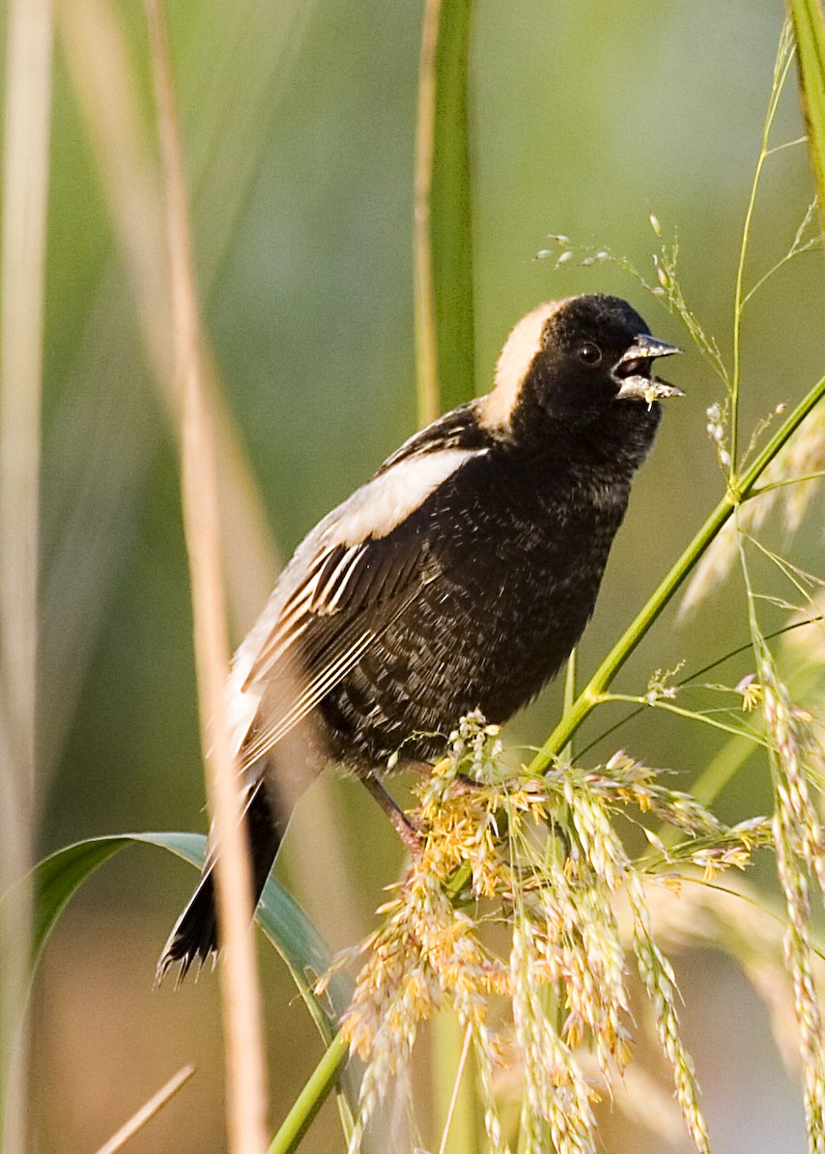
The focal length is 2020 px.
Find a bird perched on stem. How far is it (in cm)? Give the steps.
Pixel: (440, 577)
Edges: (159, 970), (644, 323)
Size in the image = sqrt((644 - 159)^2 + (970 - 323)^2) = 809 px
Real size ≈ 16.0 cm
Depth = focal length * real size / size in the image = 2020 * 16.0 / 809 = 40.0 cm
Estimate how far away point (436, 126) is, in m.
0.35
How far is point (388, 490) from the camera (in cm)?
40.6
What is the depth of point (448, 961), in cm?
28.5
